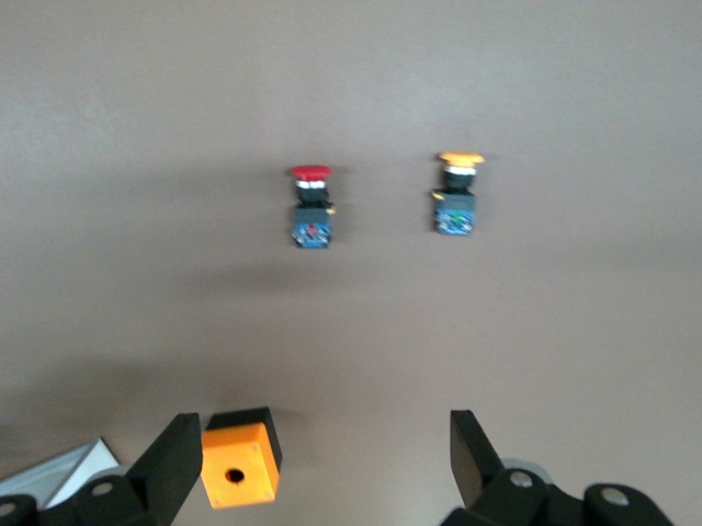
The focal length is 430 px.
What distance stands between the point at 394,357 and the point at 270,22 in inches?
14.19

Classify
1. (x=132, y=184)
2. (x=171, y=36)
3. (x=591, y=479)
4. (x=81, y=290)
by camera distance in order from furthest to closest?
(x=591, y=479), (x=81, y=290), (x=132, y=184), (x=171, y=36)

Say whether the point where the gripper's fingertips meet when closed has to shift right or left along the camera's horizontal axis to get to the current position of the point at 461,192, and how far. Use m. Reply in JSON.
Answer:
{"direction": "right", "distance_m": 0.114}

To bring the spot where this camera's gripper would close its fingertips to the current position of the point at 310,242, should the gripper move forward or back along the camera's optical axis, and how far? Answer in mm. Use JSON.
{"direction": "forward", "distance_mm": 251}

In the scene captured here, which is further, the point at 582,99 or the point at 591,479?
the point at 591,479

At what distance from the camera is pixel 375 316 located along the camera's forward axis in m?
0.47

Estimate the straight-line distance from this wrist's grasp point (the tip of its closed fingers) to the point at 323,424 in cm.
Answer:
36.8

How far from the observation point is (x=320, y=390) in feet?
1.62

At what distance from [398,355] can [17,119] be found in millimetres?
451

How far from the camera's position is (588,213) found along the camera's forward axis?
43.3cm

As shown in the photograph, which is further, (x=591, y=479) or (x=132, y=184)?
(x=591, y=479)

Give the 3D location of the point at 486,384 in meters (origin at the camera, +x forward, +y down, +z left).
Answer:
(0.492, 0.139, -0.154)

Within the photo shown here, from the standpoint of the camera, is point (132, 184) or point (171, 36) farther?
point (132, 184)

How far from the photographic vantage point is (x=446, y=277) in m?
0.45

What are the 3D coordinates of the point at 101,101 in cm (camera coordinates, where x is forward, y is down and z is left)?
(39.8, -15.5, 23.9)

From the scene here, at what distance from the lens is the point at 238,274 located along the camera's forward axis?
45.1 cm

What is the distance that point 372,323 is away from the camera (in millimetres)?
468

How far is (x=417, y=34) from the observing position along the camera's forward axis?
1.257 feet

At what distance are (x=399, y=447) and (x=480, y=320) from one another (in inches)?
7.46

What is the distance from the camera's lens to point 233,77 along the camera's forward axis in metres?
0.39

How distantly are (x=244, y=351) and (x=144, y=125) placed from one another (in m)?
0.26

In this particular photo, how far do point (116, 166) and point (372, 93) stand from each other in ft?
0.85

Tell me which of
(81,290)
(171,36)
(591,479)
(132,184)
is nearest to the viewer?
(171,36)

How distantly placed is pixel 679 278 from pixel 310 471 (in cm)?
47.9

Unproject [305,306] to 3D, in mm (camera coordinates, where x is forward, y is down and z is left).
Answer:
(462, 45, 52)

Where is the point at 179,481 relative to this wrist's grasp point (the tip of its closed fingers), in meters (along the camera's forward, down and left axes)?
(-0.032, 0.008, 0.044)

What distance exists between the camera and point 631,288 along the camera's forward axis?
458 mm
